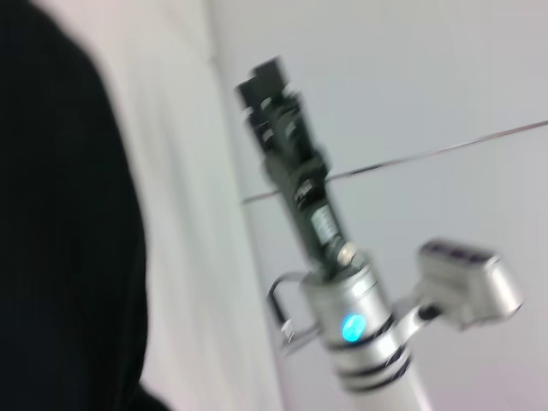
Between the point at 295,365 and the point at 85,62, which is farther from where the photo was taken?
the point at 295,365

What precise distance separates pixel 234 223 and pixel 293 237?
0.090 meters

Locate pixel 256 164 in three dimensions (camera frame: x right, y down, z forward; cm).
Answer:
(-1.6, -6.0, 71.3)

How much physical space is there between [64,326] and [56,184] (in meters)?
0.074

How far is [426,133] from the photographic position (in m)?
0.676

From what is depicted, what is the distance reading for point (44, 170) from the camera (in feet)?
0.880

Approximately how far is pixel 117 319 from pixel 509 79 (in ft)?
1.880

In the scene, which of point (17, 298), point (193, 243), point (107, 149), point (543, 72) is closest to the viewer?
point (17, 298)

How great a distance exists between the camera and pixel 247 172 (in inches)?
28.24

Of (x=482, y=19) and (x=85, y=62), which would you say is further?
(x=482, y=19)

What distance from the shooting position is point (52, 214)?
10.45 inches

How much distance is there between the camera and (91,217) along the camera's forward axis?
300 mm

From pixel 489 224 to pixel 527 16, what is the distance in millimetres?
263

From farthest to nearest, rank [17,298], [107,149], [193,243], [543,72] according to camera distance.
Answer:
[543,72] → [193,243] → [107,149] → [17,298]

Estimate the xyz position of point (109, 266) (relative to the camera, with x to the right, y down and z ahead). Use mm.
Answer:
(-93, 34, 307)

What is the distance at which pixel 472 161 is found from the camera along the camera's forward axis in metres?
0.667

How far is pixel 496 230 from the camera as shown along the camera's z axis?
0.665 m

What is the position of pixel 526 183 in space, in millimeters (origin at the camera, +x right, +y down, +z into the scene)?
(322, -31, 658)

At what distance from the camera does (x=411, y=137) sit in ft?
2.229

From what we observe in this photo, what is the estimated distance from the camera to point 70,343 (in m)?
0.256

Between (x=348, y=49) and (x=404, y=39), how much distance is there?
0.072m

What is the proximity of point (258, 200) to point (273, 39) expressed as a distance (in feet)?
0.719

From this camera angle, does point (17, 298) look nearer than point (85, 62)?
Yes
